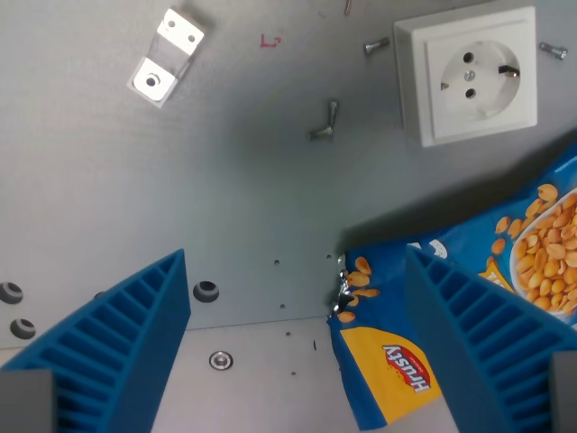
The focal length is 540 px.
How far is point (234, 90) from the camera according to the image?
319 millimetres

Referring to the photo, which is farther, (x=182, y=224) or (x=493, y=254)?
(x=182, y=224)

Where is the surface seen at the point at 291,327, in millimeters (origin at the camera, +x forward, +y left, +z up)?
(397, 0, -76)

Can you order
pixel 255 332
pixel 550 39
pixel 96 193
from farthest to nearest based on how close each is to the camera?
pixel 255 332
pixel 96 193
pixel 550 39

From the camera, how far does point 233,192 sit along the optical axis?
0.349 meters

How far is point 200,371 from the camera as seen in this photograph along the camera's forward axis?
412mm

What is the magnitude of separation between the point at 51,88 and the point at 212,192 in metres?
0.109

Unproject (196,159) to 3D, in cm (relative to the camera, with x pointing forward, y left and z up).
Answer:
(33.8, 5.9, 3.9)

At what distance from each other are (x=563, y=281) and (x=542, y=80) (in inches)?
4.85

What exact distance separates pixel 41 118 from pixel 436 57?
22.7cm

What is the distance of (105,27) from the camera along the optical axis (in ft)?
0.988

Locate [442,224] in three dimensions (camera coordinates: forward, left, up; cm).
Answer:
(36.2, -10.0, -0.1)

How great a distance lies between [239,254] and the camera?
0.370 metres

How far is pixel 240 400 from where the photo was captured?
16.70 inches

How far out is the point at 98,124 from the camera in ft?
1.071

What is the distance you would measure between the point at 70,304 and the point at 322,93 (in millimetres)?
228

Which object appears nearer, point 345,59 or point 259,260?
point 345,59

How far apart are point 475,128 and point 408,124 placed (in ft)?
0.143

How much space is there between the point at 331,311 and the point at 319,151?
0.402 ft

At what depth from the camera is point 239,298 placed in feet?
1.264

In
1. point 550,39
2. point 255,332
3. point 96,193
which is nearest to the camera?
point 550,39

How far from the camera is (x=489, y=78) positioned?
0.286 metres

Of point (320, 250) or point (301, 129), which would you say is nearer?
point (301, 129)
